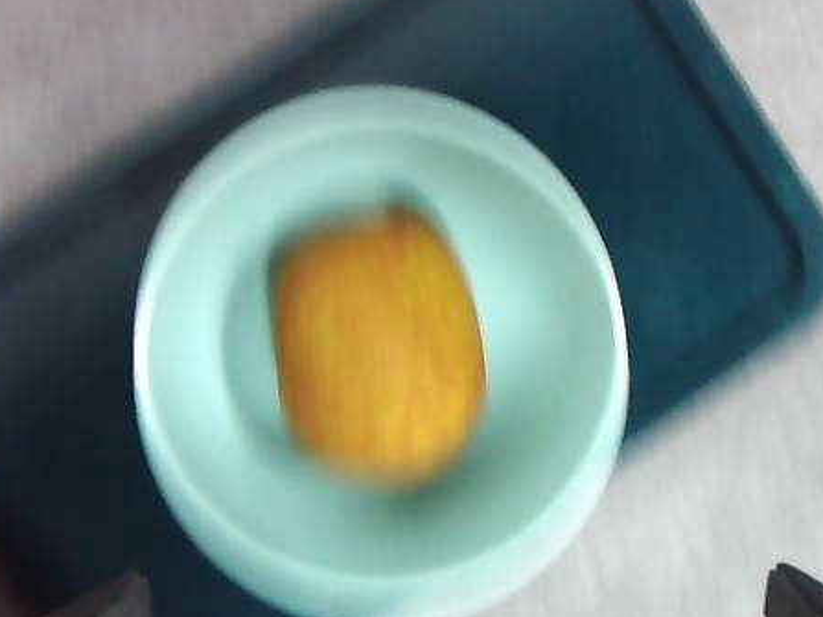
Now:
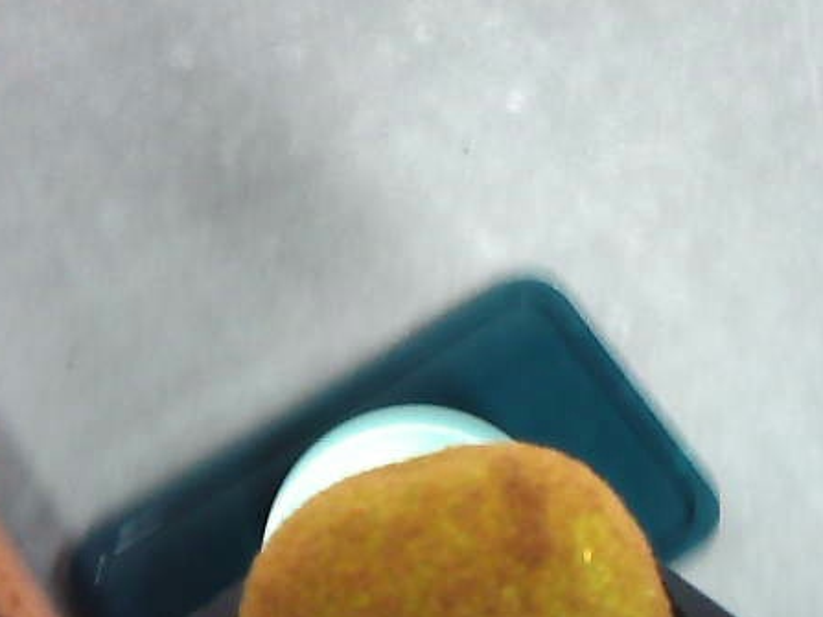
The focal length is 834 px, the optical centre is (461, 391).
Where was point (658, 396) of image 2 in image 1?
[760, 86]
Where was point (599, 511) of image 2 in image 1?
moved
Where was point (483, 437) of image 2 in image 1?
[484, 142]
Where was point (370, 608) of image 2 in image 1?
moved
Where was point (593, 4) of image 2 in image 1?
out of view
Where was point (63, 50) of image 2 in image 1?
out of view
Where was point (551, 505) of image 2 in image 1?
moved
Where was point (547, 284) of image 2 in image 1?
out of view
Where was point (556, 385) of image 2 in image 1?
[603, 67]
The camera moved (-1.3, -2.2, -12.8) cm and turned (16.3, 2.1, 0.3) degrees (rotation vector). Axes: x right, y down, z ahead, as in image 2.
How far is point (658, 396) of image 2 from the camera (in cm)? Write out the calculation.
Same point in image 1: (760, 86)
Lens distortion: small
Without the rotation = (760, 86) rotated by (-16.3, -2.1, -0.3) degrees = (709, 336)
Shift in y = 336 - 396 = -60 px
Pixels from centre = 336 - 391 = -55 px
Depth = (focal length · move down - pixels from centre · move ahead) / shift = (834 · (-2.2) - (-55) · (-12.8)) / (-60) = (-1834.8 - 704) / (-60) = -2538.8 / (-60) = 42.3 cm
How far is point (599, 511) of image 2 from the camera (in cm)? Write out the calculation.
Same point in image 1: it moved, so can't triangulate
Depth ≈ 10.4 cm
